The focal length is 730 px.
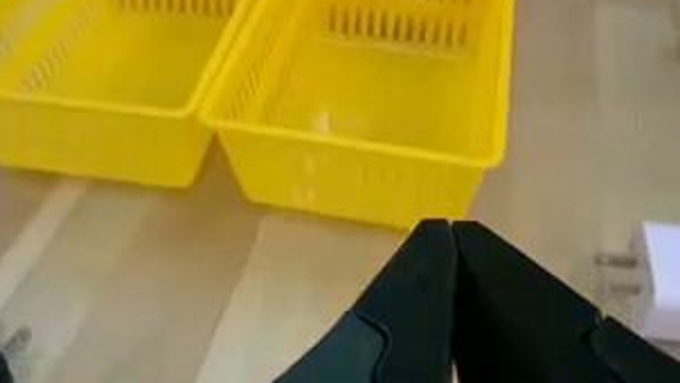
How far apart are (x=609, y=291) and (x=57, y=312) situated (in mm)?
201

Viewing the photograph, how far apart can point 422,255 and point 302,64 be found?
283mm

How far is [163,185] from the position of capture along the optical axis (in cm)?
30.3

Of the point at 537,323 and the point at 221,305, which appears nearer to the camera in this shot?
the point at 537,323

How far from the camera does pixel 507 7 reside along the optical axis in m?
0.312

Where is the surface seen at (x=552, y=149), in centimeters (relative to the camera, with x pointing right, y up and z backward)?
(9.7, 1.9, -33.1)

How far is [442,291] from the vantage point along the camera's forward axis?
3.16 inches

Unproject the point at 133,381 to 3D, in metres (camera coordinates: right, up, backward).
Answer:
(-0.067, -0.062, -0.247)

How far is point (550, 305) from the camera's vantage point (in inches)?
3.04

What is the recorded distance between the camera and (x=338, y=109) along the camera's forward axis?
1.130ft

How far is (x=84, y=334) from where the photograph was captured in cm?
25.9

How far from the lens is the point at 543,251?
0.941 ft

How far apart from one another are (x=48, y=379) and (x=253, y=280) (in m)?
0.075

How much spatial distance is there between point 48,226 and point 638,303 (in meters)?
0.226

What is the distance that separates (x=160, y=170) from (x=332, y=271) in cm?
7.9

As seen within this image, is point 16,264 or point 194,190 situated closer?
point 16,264

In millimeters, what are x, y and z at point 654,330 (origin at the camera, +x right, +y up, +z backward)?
(110, -48, -257)

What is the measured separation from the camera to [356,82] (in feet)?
1.178

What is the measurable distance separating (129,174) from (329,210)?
0.272ft

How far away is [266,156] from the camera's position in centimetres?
26.4

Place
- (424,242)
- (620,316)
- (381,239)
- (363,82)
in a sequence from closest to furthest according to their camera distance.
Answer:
1. (424,242)
2. (620,316)
3. (381,239)
4. (363,82)

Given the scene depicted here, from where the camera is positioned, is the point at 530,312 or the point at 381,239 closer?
the point at 530,312

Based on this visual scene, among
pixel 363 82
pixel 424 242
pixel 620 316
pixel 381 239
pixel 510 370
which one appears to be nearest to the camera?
pixel 510 370
